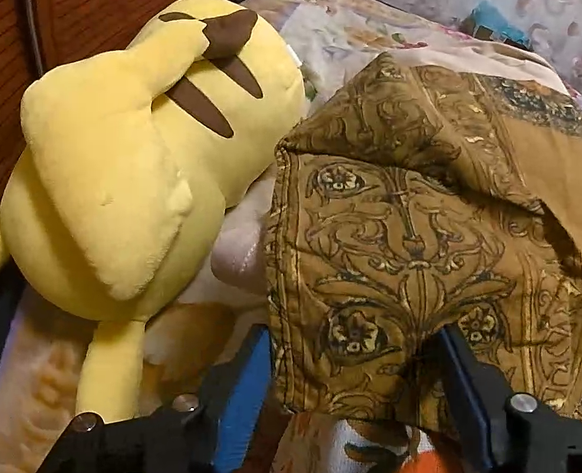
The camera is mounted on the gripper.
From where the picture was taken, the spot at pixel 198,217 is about 13.3 in away.
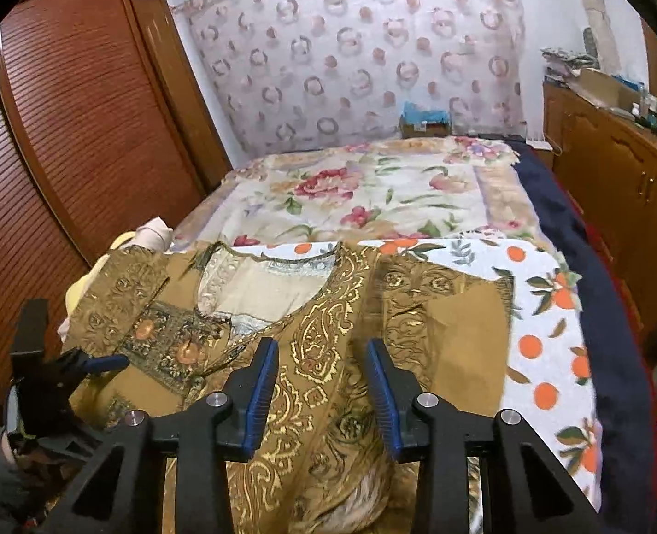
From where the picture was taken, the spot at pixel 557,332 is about 7.8 in away.
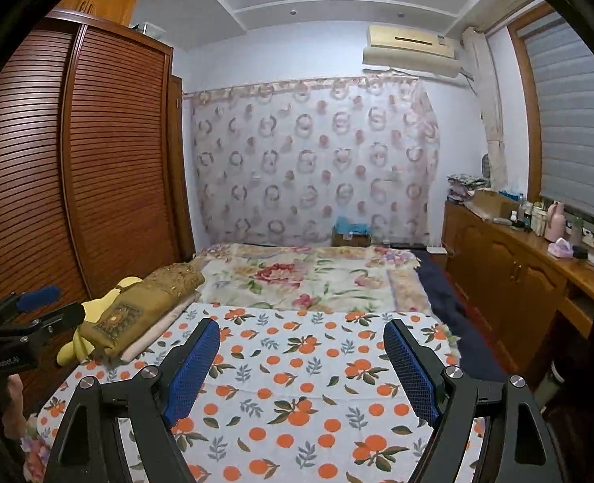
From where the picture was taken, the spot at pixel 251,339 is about 17.5 in away.
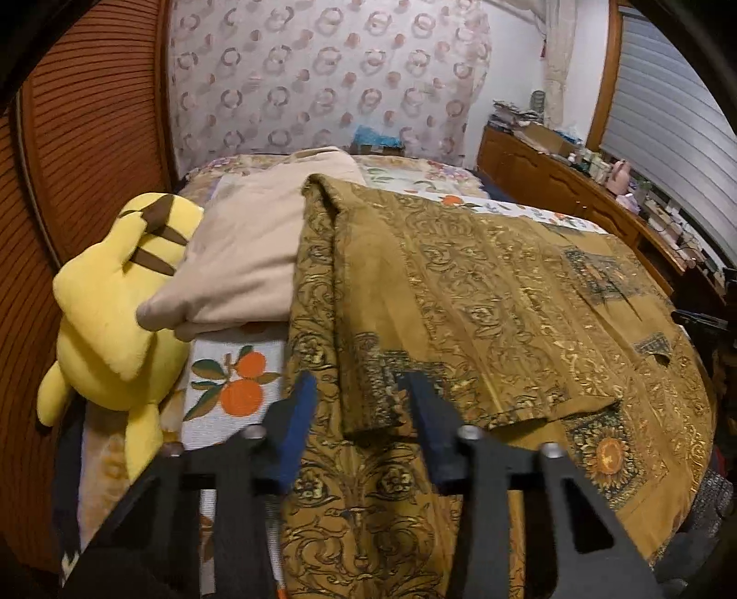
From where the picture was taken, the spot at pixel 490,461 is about 2.5 in away.
